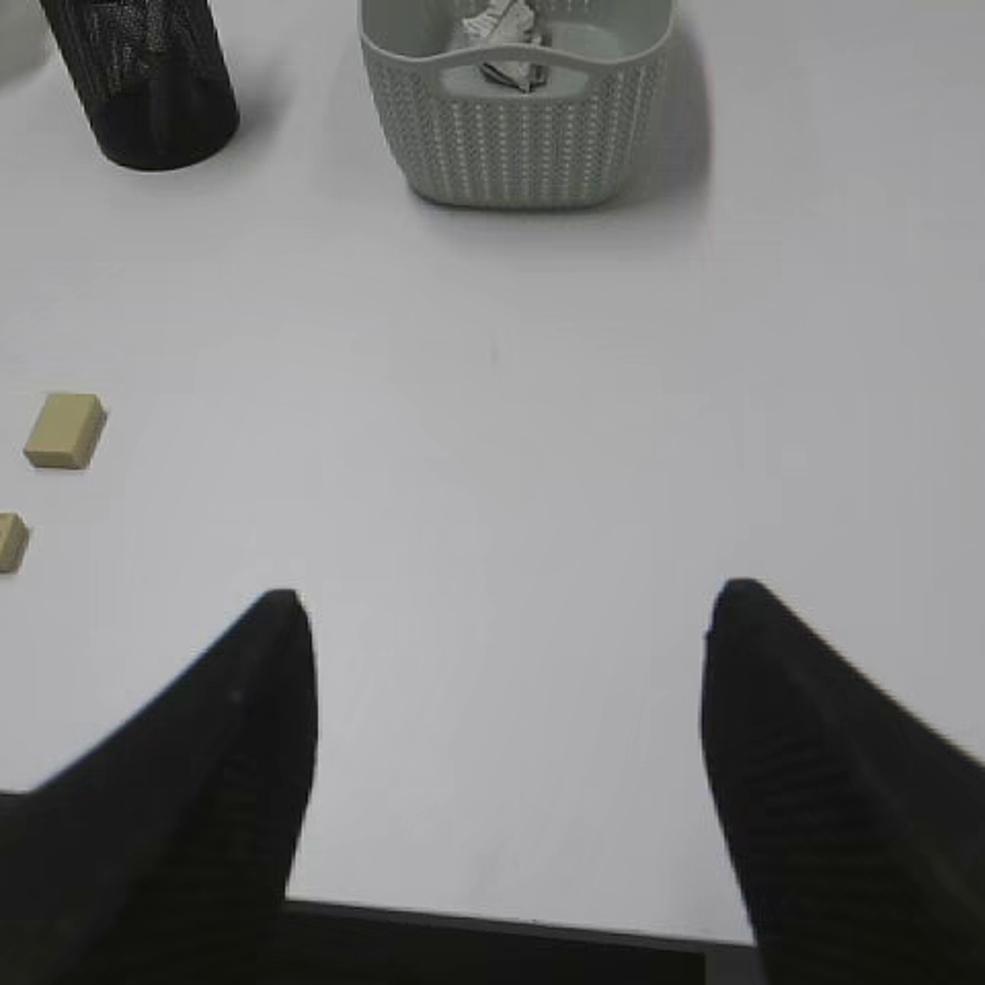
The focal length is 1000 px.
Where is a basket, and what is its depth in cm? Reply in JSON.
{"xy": [481, 144], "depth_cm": 47.0}
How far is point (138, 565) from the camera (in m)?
0.390
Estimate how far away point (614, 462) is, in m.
0.415
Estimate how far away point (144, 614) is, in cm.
37.8
